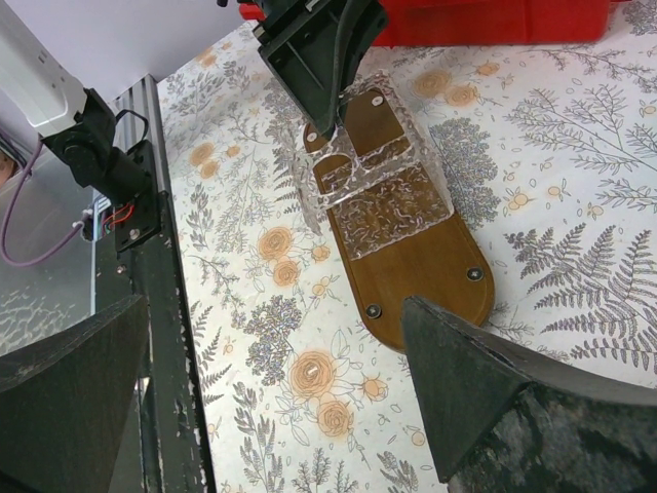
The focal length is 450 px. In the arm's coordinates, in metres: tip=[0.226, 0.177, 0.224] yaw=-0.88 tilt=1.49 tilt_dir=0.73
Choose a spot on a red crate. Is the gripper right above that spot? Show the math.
Red crate: at (430, 23)
Going straight down, the gripper lands at: (421, 435)
Offset right in the picture ≈ 0.092 m
Offset up in the picture ≈ 0.391 m
Picture right, in the arm's axes = (cos(yaw), sin(yaw)) = (cos(-0.88), sin(-0.88)) = (0.637, -0.771)
Picture up, in the arm's axes = (-sin(yaw), cos(yaw)) = (0.771, 0.637)
Move = offset right * picture right + offset up * picture up = 0.092 * (0.637, -0.771) + 0.391 * (0.771, 0.637) = (0.360, 0.178) m
New position = tip + move = (0.226, 0.177) + (0.360, 0.178) = (0.586, 0.355) m
Distance to move = sqrt(0.360^2 + 0.178^2) = 0.402 m
Lined up (within 0.02 m)? 0.402 >= 0.02, so no
